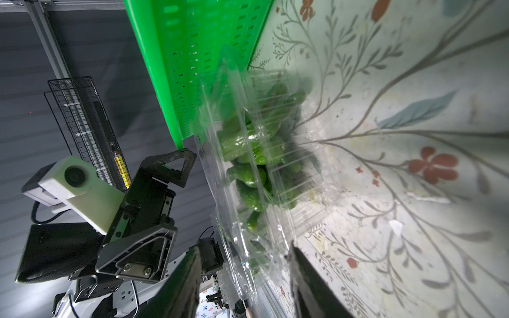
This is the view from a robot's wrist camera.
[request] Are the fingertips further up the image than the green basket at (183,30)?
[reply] No.
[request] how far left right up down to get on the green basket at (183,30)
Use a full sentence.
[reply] Aligning the claw with the green basket in the gripper's own frame takes 40 millimetres to the left and 103 millimetres up.
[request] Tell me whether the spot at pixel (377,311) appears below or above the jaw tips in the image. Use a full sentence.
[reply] The spot at pixel (377,311) appears below the jaw tips in the image.
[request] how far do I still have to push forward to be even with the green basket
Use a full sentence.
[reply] Ignoring sideways offset, the green basket is ahead of the fingertips along the approach axis by 68 millimetres.
